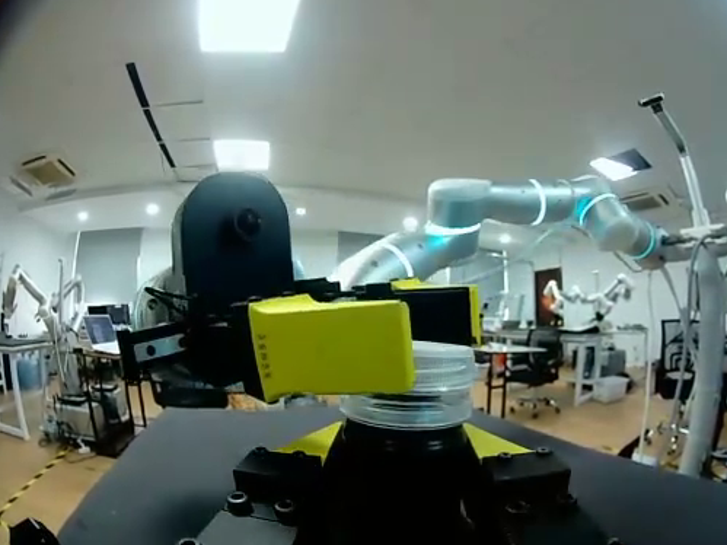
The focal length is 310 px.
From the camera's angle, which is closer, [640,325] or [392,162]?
[392,162]

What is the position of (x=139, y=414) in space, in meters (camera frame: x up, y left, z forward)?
(-1.215, 2.133, 2.076)

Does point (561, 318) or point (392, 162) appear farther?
point (561, 318)

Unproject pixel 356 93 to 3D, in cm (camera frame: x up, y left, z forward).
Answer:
(121.8, 7.7, 185.4)

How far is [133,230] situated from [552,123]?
210.31 inches

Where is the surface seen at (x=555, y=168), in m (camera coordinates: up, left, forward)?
(1.123, -1.907, 2.580)

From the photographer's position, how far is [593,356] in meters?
3.122

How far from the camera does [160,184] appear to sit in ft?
9.168

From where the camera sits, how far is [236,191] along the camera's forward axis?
0.186m

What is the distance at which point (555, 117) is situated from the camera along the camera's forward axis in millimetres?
1822

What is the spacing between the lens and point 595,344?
2.931m

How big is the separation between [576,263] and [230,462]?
566.0 cm

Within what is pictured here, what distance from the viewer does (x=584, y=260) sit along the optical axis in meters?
4.323

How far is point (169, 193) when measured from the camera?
288.5 cm

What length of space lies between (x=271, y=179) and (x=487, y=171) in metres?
2.225

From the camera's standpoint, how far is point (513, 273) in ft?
15.162

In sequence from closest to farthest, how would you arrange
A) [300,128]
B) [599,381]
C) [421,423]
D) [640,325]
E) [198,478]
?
[421,423], [198,478], [300,128], [599,381], [640,325]

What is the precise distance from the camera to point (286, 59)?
1.472 m

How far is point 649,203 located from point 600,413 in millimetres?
3076

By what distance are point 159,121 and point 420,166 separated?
2392 mm

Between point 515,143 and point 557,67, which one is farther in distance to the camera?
point 515,143

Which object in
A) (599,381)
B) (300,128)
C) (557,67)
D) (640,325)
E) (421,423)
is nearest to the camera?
(421,423)

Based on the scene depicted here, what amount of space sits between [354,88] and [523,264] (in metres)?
4.077
